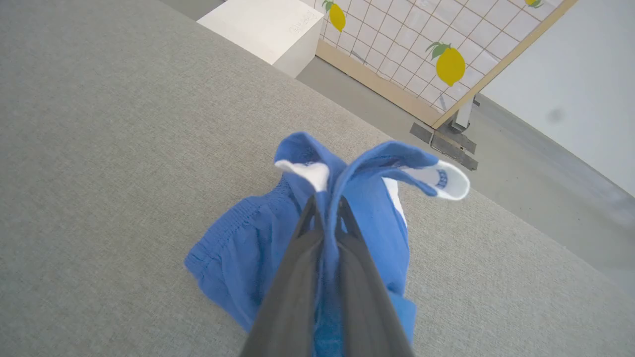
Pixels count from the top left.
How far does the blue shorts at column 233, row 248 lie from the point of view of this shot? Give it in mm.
Approx. 159 millimetres.
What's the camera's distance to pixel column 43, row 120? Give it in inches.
Approx. 8.3 inches.
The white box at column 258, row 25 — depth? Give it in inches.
Approx. 24.7 inches.
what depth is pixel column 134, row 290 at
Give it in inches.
Approx. 7.1 inches.
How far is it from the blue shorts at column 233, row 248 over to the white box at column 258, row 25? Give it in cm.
Approx. 64.7 centimetres.
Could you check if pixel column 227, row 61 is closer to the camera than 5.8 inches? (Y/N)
N.
